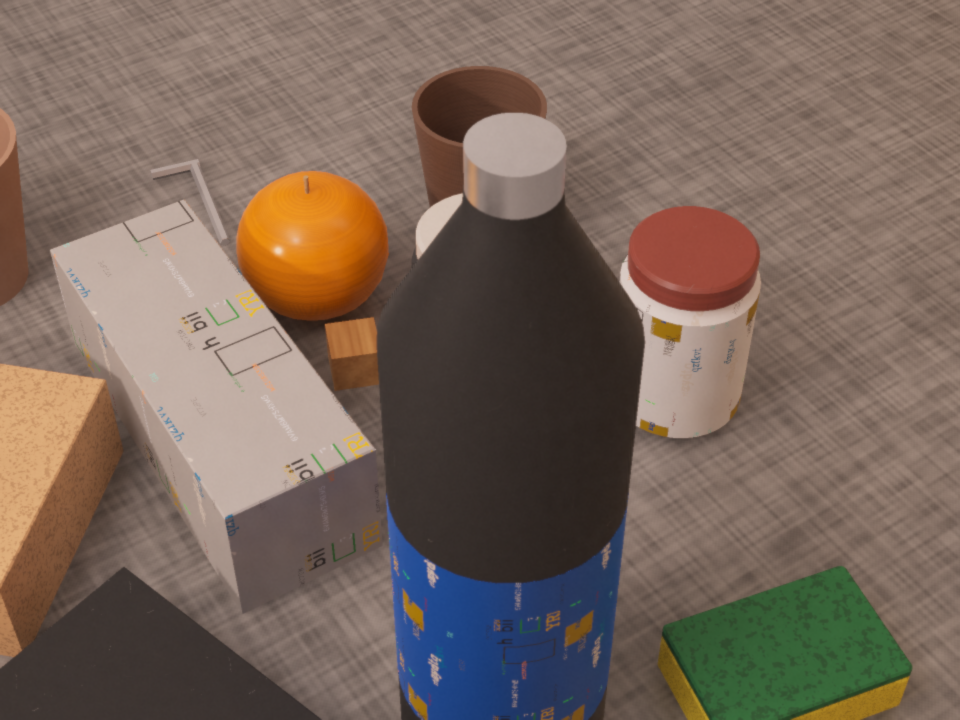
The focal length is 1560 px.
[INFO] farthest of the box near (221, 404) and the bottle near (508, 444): The box.
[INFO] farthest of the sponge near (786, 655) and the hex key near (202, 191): The hex key.
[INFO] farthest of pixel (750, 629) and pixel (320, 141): Pixel (320, 141).
